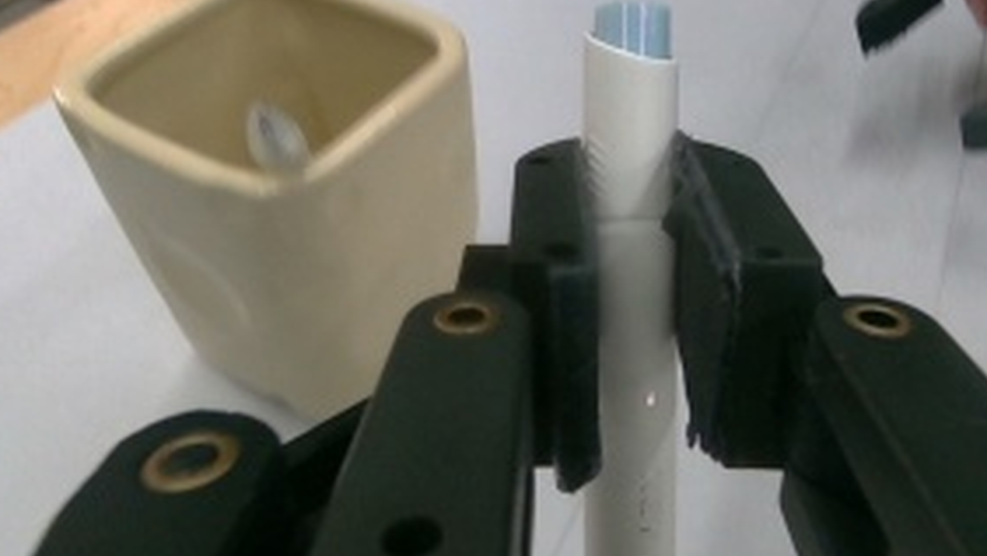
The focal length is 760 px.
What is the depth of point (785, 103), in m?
0.376
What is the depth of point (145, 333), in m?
0.263
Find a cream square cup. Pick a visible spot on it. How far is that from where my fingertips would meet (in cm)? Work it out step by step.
Where the fingertips would meet: pixel (611, 247), depth ≈ 10.8 cm
Cream square cup: pixel (292, 260), depth ≈ 17.7 cm
Forward = object depth - fingertip depth = 17.7 - 10.8 = 6.9 cm
Right of the fingertips ≈ -7.1 cm
Down from the fingertips ≈ 0.0 cm
Distance = √(forward² + right² + down²) = √(6.9² + (-7.1)² + 0.0²) = 9.9 cm
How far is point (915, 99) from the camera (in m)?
0.385
